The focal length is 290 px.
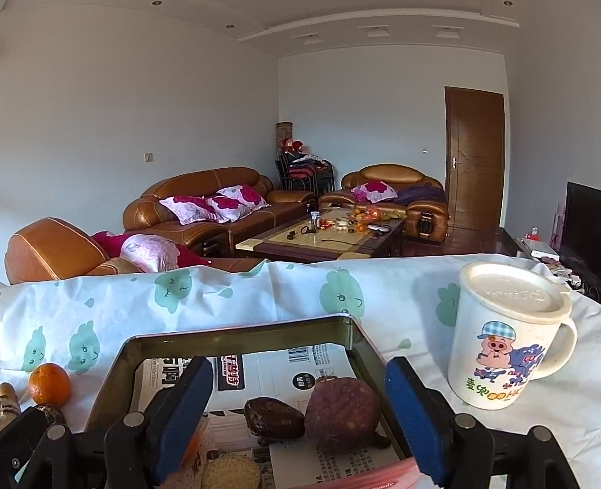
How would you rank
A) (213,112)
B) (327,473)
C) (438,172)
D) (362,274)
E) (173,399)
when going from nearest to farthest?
(173,399)
(327,473)
(362,274)
(213,112)
(438,172)

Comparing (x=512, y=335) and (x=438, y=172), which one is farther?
(x=438, y=172)

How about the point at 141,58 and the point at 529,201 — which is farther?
the point at 529,201

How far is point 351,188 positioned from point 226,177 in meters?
1.639

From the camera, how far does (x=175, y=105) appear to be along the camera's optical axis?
8.996ft

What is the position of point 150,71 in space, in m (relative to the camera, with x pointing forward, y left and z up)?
(2.350, 1.520, 1.857)

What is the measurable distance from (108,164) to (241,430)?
2.753 meters

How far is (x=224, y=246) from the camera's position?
7.414 ft

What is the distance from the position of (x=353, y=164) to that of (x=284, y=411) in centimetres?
438.6

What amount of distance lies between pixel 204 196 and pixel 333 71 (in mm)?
2899

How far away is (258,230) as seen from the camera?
265.8 centimetres

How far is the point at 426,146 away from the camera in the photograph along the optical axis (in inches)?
148.87

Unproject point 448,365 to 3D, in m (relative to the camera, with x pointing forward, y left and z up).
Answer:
(0.220, -0.134, -0.104)

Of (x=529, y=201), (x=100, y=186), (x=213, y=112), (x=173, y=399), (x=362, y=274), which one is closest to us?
(x=173, y=399)

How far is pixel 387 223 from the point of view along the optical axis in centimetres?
214.2

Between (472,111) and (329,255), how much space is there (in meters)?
3.610

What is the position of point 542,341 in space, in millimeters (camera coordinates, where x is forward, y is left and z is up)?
(139, -166, -59)

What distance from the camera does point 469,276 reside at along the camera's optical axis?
0.197m

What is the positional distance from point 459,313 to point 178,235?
80.04 inches

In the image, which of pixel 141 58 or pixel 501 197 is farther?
pixel 501 197

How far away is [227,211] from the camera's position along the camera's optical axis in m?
2.614

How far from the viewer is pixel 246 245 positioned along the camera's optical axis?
1713mm

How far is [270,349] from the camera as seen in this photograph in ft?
0.803
